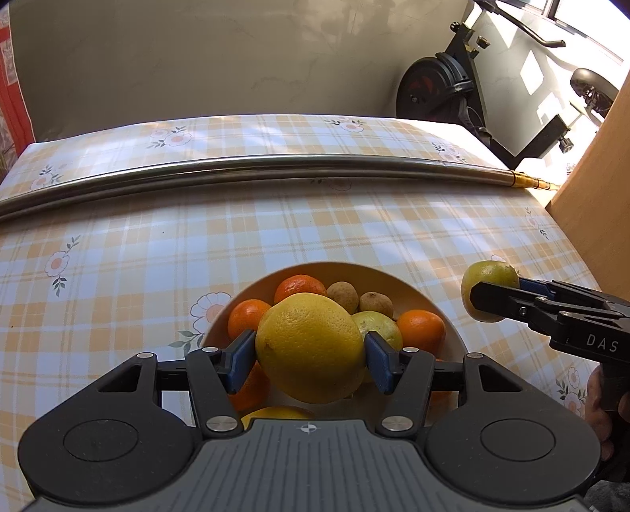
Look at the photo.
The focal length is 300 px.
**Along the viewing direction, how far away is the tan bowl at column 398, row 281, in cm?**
roughly 23 cm

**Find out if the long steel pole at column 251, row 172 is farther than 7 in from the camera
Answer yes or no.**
yes

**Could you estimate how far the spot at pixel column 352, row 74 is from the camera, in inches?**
roughly 51 in

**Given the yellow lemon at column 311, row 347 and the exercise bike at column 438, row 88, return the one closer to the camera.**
the yellow lemon

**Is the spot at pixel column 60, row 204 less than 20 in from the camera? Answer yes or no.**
yes

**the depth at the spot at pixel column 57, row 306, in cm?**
roughly 18 cm

